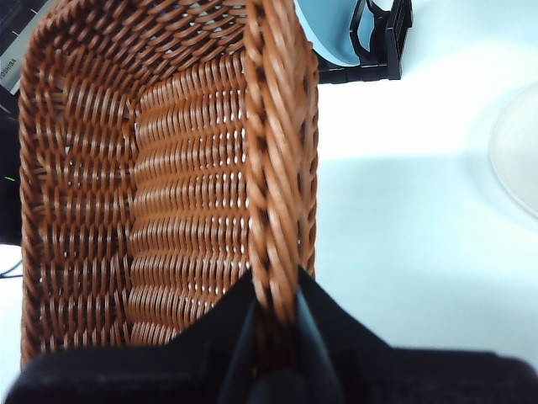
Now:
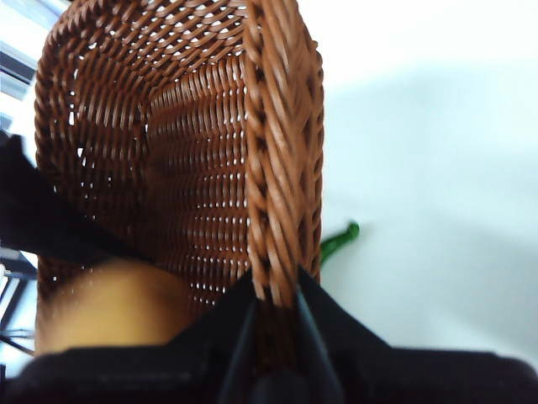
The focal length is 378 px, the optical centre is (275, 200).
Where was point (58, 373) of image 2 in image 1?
on the gripper
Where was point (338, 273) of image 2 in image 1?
hidden
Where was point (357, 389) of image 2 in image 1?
on the gripper
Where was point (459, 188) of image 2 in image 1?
hidden
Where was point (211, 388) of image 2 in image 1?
on the gripper
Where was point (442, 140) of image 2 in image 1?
hidden
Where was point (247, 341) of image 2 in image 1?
on the gripper
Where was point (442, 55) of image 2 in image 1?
hidden
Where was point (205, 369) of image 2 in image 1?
on the gripper
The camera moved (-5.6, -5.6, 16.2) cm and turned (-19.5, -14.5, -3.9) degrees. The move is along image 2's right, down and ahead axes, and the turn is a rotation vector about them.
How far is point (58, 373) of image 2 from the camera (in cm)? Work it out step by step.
Match in image 1: it moves with the camera, so can't triangulate
Depth by eye ≈ 5.4 cm
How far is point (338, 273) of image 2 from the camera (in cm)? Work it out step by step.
Match in image 1: hidden, so can't triangulate
Depth by eye ≈ 31.8 cm
